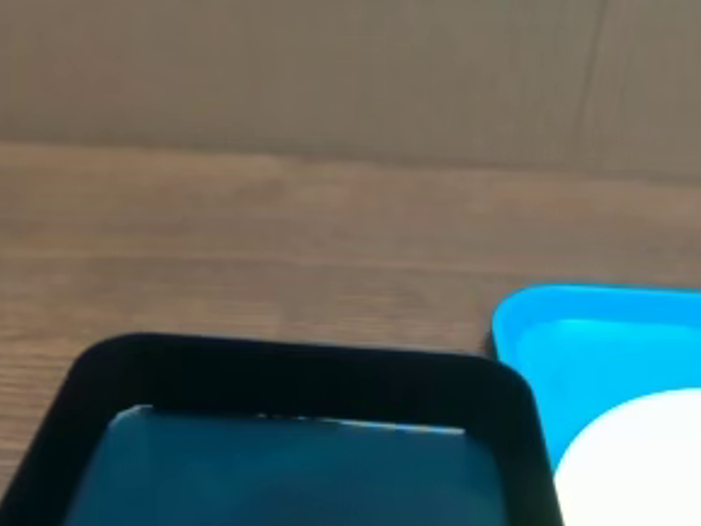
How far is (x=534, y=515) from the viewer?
0.284 meters

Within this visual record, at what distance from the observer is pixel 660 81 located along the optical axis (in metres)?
0.587

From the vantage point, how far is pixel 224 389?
0.341 meters

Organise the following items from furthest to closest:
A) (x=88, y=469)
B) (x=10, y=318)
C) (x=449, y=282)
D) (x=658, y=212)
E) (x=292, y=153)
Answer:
1. (x=292, y=153)
2. (x=658, y=212)
3. (x=449, y=282)
4. (x=10, y=318)
5. (x=88, y=469)

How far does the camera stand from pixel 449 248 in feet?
1.646

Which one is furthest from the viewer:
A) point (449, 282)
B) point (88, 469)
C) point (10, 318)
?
point (449, 282)

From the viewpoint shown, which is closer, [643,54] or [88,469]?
[88,469]

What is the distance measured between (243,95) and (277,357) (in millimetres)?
325

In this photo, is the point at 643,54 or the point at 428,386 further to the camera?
the point at 643,54

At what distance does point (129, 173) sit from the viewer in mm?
575

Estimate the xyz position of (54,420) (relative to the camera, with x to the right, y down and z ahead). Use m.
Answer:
(-0.111, 0.059, 0.294)

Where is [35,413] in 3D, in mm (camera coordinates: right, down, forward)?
(-141, 67, 350)

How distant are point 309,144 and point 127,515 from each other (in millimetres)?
381

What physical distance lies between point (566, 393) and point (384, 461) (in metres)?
0.104

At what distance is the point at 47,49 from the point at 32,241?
0.625ft

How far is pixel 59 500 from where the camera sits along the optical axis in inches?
11.44

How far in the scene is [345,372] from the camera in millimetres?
335

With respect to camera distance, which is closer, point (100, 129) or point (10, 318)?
point (10, 318)

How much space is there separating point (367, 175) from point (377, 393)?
281 millimetres

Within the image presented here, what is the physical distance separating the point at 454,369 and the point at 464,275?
0.493ft

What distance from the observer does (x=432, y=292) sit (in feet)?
1.500

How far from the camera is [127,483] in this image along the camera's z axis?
310mm

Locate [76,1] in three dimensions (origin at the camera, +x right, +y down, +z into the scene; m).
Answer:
(-0.203, -0.194, 0.576)
